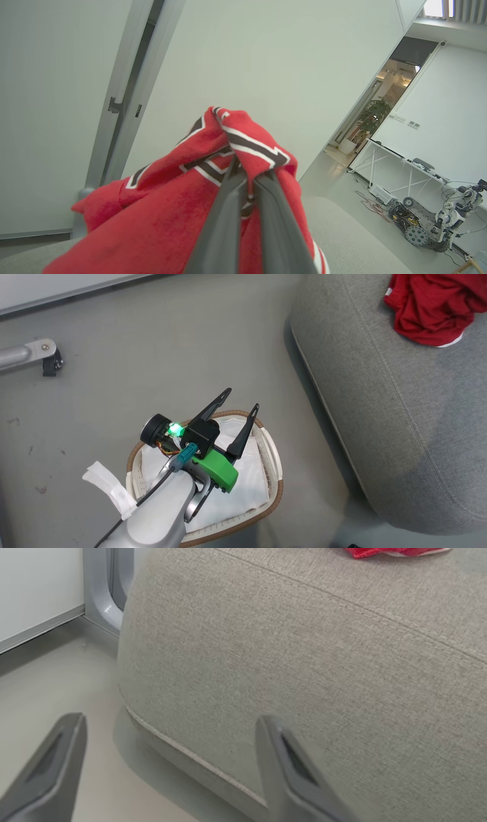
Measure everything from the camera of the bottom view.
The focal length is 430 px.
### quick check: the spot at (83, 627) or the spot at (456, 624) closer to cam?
the spot at (456, 624)

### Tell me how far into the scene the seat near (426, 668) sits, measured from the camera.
~33.0 cm

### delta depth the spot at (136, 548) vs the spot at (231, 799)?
~27.8 cm

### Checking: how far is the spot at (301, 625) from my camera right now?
~35.3 cm

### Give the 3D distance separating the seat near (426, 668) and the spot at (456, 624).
~4.0 cm

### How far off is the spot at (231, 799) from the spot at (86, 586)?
~43.7 cm

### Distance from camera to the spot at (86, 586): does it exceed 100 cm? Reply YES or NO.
NO

